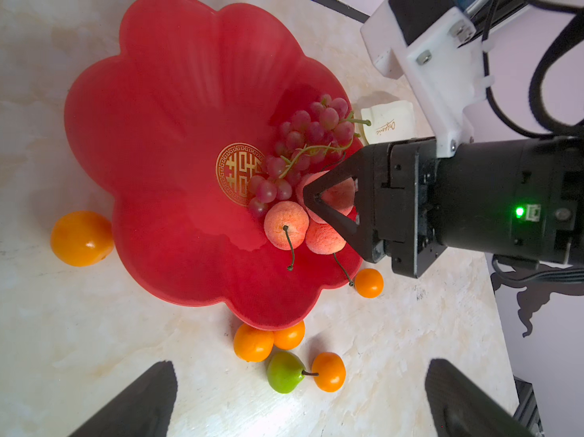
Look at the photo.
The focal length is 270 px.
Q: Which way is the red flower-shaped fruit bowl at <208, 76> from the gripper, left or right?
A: Left.
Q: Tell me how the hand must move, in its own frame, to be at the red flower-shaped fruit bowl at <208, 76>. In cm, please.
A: 7.5cm left; 9.3cm up; 20.3cm forward.
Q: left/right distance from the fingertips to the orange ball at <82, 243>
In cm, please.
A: 12.8cm left.
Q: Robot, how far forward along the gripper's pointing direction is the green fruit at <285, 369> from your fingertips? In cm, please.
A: ~9.0cm.
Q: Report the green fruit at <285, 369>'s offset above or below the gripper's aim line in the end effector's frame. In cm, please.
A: 11.6cm down.
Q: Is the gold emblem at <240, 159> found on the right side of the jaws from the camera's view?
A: Nope.
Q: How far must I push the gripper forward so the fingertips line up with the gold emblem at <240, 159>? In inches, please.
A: ~7.7in.
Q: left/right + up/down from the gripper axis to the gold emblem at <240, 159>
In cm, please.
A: 5.3cm left; 2.7cm up.
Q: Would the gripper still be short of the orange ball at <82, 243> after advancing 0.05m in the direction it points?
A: Yep.
